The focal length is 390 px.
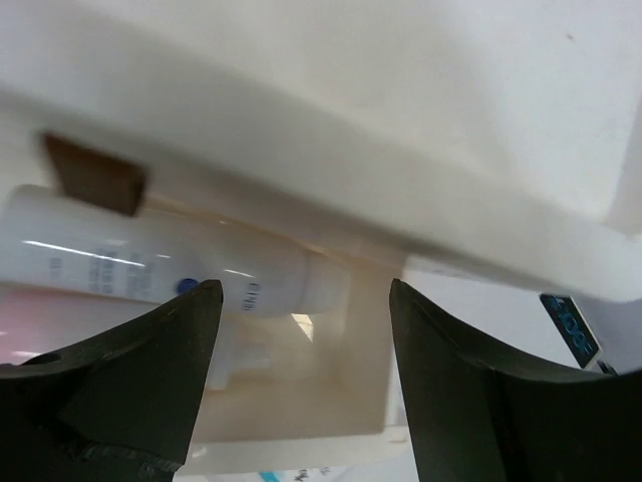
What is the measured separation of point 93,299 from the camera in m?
0.18

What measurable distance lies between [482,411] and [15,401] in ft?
0.23

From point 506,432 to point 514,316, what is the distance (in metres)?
0.38

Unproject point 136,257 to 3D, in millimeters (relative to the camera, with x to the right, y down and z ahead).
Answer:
(-80, 5, 170)

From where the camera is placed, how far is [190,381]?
0.12 metres

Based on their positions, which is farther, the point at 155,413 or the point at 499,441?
the point at 155,413

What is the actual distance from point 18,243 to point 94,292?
0.03 m

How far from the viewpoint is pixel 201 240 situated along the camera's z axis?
0.594 ft

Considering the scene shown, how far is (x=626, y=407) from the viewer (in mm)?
41

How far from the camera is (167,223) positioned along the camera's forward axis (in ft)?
0.58

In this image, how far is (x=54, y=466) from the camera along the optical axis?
62mm

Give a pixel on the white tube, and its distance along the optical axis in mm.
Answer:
(151, 265), 173 mm

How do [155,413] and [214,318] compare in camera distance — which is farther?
[214,318]

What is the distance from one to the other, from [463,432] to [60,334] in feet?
0.56

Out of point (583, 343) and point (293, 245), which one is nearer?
point (293, 245)

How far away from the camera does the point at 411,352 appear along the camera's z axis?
118 mm

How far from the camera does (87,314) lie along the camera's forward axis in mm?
177

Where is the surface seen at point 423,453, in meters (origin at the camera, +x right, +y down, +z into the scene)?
(0.028, 0.055, 0.105)

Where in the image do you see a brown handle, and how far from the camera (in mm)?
[95,174], 104 mm
